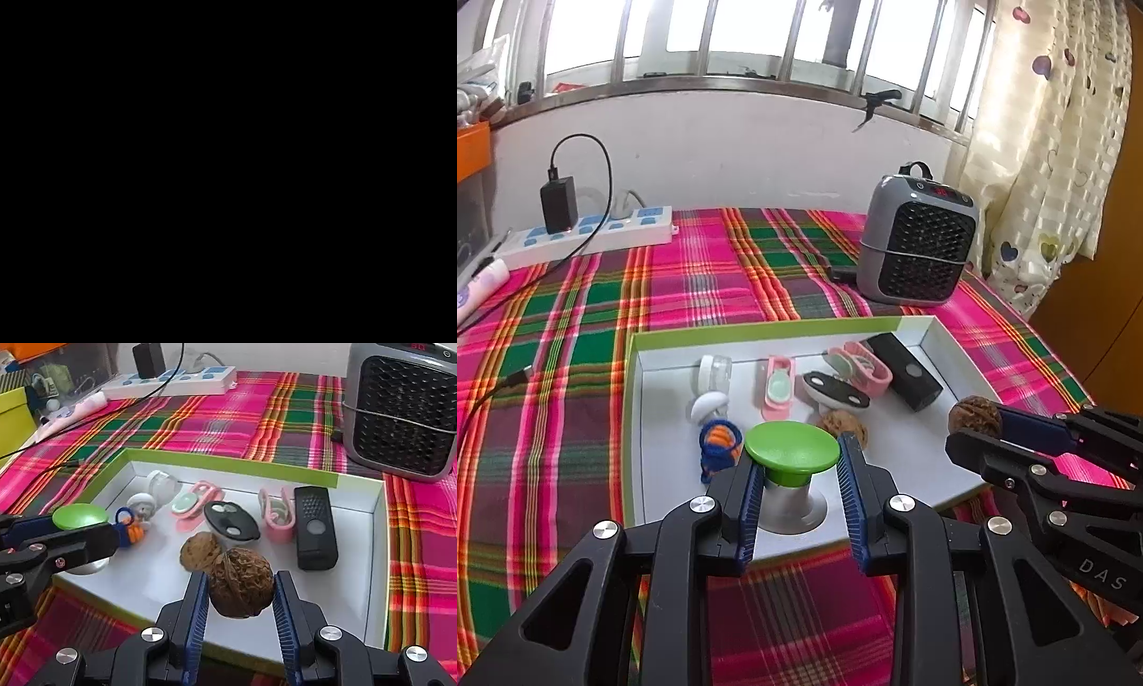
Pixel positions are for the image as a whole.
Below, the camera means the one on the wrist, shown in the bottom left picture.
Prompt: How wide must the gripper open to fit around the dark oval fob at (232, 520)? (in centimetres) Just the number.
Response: 4.7

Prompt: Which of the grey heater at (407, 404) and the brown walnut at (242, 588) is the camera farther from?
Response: grey heater

